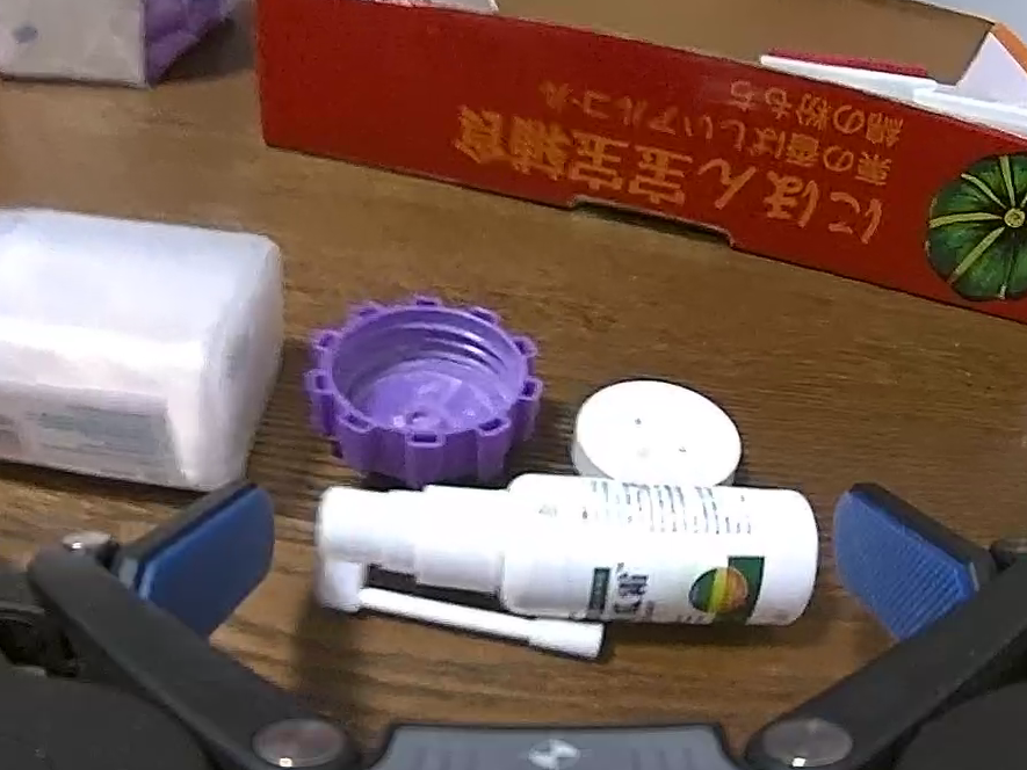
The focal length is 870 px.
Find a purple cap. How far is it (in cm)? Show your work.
Pixel: (422, 384)
Edge pixels: (308, 396), (543, 386)
Size in pixels = sqrt((543 - 308)^2 + (396 - 386)^2) = 235 px
Physical size ≈ 5.3 cm
Distance from the camera = focal length * physical size / size in pixels = 870 * 5.3 / 235 = 19.6 cm
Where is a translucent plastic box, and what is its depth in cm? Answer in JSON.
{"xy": [88, 362], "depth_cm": 15.8}
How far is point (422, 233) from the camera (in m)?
0.287
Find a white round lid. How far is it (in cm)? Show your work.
Pixel: (658, 434)
Edge pixels: (573, 429), (741, 435)
Size in pixels = sqrt((741 - 573)^2 + (435 - 429)^2) = 168 px
Physical size ≈ 4.1 cm
Distance from the camera = focal length * physical size / size in pixels = 870 * 4.1 / 168 = 21.2 cm
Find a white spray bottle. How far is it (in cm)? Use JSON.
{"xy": [576, 559], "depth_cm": 15.1}
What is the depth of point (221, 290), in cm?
17.9
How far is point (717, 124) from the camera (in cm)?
27.8
